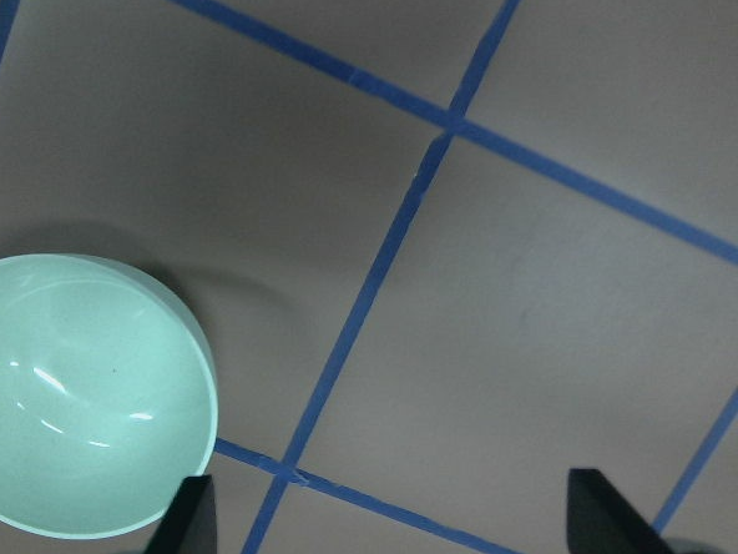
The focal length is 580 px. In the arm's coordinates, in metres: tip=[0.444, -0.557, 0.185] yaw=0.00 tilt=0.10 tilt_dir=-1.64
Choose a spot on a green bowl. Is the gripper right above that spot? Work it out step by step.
Green bowl: pixel (66, 394)
Going straight down, the gripper lands at: (367, 311)
Offset right in the picture: about -0.176 m
Offset up in the picture: about -0.043 m
Picture right, in the arm's axes = (cos(yaw), sin(yaw)) = (cos(0.00), sin(0.00)) = (1.000, 0.000)
Picture up, in the arm's axes = (-sin(yaw), cos(yaw)) = (0.000, 1.000)
Move = offset right * picture right + offset up * picture up = -0.176 * (1.000, 0.000) + (-0.043) * (0.000, 1.000) = (-0.176, -0.043) m
New position = tip + move = (0.444, -0.557) + (-0.176, -0.043) = (0.268, -0.600) m
Length of the move = sqrt((-0.176)^2 + (-0.043)^2) = 0.181 m
Lined up (within 0.02 m)? 0.181 >= 0.02, so no
